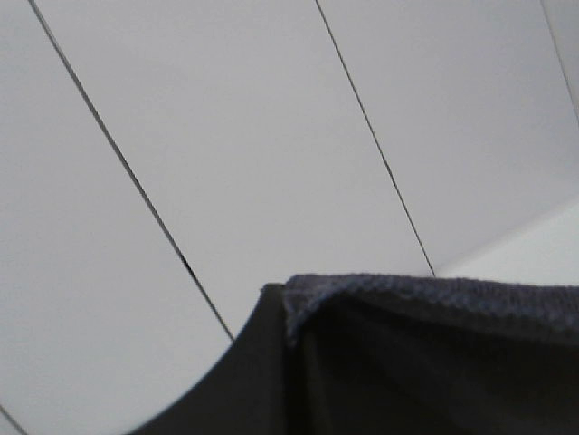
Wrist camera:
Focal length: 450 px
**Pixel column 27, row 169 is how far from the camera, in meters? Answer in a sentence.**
Pixel column 27, row 169 lies at roughly 0.641 m from the camera.

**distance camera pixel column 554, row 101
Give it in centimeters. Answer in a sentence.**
In this image, the depth of pixel column 554, row 101 is roughly 87.5 cm.

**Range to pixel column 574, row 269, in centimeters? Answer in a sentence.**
The estimated depth of pixel column 574, row 269 from the camera is 68.0 cm.

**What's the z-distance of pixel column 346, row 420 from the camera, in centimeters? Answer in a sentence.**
Along the camera's viewing axis, pixel column 346, row 420 is 6.1 cm out.

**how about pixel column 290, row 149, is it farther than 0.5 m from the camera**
yes

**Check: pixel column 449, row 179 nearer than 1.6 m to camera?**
yes

